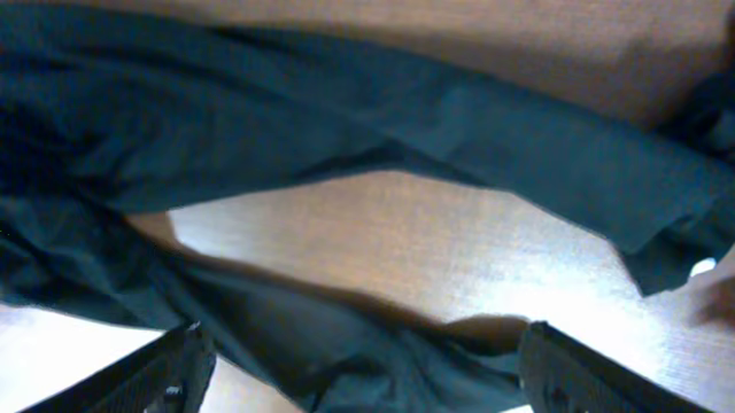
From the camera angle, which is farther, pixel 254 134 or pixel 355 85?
pixel 254 134

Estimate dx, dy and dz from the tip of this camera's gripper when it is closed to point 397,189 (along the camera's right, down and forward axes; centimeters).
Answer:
(2.4, -4.6, 17.3)

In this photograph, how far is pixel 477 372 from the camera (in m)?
0.272

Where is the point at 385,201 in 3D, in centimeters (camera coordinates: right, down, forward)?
(1.5, -0.3, 27.2)

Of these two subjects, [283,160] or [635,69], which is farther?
[283,160]

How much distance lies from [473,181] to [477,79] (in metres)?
0.067

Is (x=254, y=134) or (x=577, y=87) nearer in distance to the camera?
(x=577, y=87)

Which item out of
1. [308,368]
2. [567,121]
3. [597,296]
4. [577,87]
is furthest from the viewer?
[308,368]

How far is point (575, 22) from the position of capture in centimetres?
22.3

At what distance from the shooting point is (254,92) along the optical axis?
272mm

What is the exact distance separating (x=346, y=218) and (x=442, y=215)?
2.79 inches

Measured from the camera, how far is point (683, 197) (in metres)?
0.192

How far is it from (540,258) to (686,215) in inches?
3.30

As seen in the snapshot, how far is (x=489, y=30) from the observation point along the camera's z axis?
0.233 meters

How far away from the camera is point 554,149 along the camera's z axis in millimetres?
215

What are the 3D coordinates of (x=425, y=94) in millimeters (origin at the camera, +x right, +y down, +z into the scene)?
(39, -71, 238)

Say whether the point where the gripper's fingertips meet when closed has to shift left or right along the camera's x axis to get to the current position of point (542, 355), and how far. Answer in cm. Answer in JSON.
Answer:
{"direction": "right", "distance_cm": 4.1}

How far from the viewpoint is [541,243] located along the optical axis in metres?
0.256

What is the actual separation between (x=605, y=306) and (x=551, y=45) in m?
0.179

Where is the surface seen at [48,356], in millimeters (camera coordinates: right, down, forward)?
(-325, 156, 380)

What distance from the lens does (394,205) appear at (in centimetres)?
27.1

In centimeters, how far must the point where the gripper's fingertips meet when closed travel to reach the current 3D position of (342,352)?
22.2

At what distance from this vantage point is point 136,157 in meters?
0.302

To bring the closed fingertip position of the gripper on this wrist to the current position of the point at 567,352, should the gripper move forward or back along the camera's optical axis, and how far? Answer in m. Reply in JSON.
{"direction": "back", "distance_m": 0.021}

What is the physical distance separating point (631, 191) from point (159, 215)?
1.114 feet

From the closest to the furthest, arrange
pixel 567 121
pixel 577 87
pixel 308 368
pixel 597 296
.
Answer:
pixel 567 121 < pixel 577 87 < pixel 597 296 < pixel 308 368

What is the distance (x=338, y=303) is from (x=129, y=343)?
21.9 centimetres
